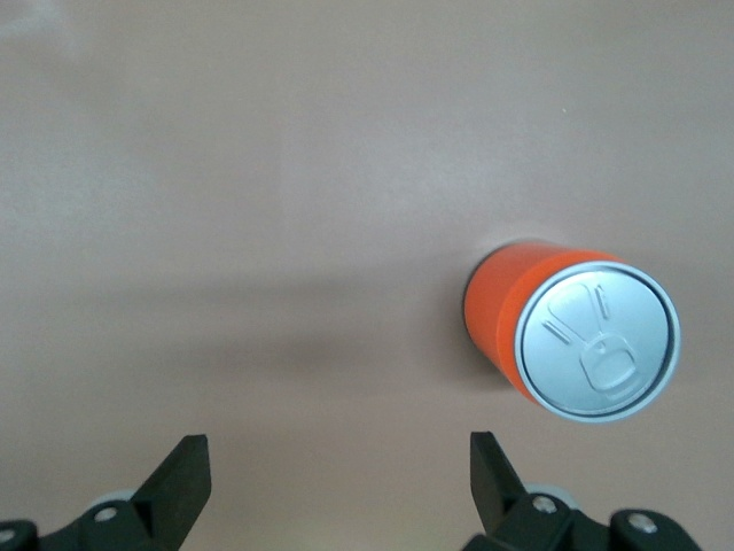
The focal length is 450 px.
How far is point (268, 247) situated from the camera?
24.71 inches

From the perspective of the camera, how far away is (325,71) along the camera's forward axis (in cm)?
59.6

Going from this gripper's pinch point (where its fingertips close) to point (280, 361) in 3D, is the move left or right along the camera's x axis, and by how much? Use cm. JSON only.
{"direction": "left", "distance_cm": 12.0}

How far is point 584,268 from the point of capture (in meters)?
0.429

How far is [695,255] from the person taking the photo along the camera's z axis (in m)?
0.622

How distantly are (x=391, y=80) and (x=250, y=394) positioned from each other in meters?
0.488

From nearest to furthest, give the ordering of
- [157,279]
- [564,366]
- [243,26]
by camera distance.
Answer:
[564,366] < [243,26] < [157,279]

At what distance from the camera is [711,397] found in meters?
0.649

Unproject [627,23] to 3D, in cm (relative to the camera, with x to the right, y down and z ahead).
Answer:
(34.3, -33.7, 58.4)

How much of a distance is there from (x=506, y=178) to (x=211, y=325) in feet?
1.534

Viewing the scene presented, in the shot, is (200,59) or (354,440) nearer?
(200,59)

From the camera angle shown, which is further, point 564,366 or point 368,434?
point 368,434

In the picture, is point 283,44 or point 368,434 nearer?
point 283,44

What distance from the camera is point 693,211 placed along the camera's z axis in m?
0.614

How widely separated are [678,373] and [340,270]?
519 millimetres

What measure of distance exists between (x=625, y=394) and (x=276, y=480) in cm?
50.0

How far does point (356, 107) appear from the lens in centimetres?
60.2

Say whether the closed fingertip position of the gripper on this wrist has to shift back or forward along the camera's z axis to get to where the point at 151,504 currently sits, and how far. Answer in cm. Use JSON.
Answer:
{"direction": "back", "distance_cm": 4.9}

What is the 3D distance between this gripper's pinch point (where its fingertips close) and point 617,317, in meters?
0.369

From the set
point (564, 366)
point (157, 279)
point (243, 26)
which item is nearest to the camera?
point (564, 366)

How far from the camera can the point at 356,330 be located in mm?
642

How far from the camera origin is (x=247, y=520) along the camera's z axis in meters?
0.683

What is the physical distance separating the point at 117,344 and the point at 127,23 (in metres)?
0.447

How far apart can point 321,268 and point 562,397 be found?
1.145 ft

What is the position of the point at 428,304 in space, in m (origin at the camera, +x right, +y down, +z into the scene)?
(0.084, 0.039, 0.636)

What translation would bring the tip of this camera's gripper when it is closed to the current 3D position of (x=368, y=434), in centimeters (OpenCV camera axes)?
(0.9, 17.5, 49.9)

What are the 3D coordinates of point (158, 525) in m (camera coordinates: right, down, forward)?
(-0.056, 0.065, 0.116)
